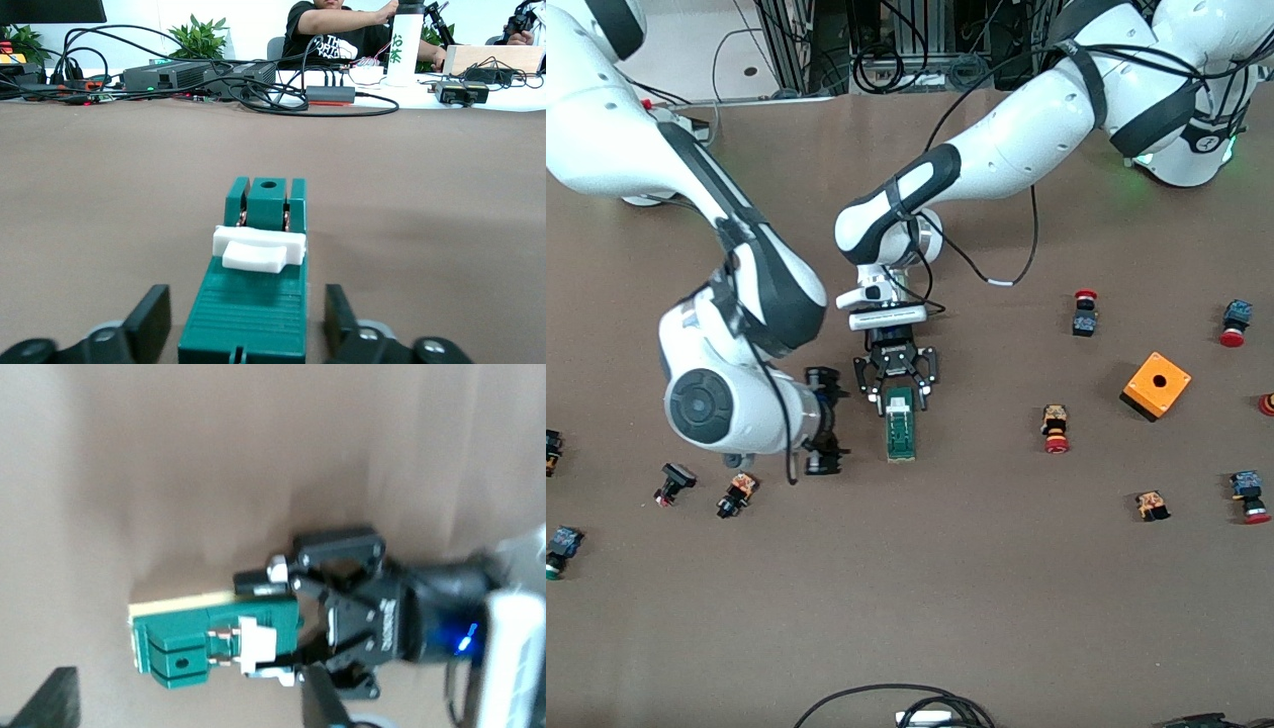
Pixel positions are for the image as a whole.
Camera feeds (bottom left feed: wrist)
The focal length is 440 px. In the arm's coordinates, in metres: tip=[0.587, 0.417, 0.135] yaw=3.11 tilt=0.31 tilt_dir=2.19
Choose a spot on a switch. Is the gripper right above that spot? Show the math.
Switch: pixel (205, 649)
Spot straight below the gripper: (158, 538)
Gap right in the picture ≈ 0.023 m
Gap up in the picture ≈ -0.063 m
Picture right, in the arm's axes = (cos(yaw), sin(yaw)) = (cos(3.11), sin(3.11)) = (-1.000, 0.032)
Picture up, in the arm's axes = (-sin(yaw), cos(yaw)) = (-0.032, -1.000)
Move = gap right × picture right + gap up × picture up = 0.023 × (-1.000, 0.032) + (-0.063) × (-0.032, -1.000) = (-0.021, 0.064) m
Target = tip + move = (0.587, 0.417) + (-0.021, 0.064) = (0.566, 0.481) m
Length of the move = √((-0.021)² + 0.064²) = 0.067 m
Lined up (within 0.02 m)? 0.067 ≥ 0.02, so no
